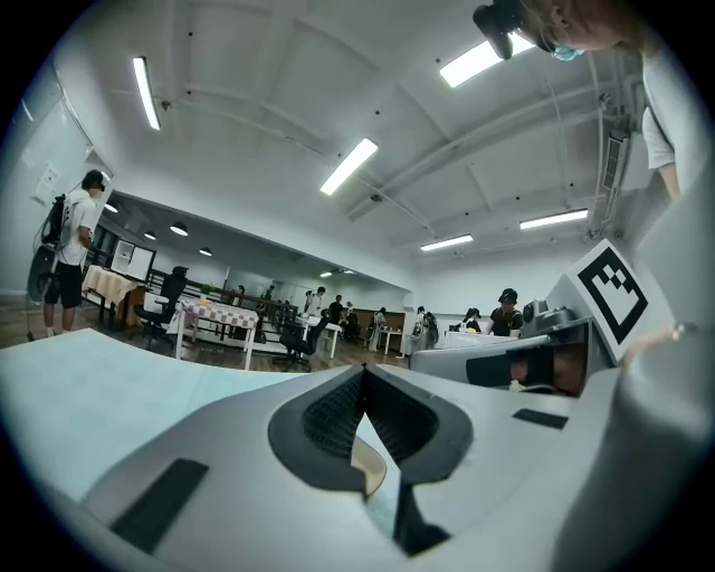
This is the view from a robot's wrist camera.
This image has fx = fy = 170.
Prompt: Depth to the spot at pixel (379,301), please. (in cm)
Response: Somewhere near 557.9 centimeters.

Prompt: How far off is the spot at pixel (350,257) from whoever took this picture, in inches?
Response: Approximately 153.4 inches.

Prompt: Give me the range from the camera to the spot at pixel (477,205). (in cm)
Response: I'd estimate 264.9 centimeters.

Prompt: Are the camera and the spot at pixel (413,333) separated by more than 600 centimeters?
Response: No

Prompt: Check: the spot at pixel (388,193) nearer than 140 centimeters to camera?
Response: No

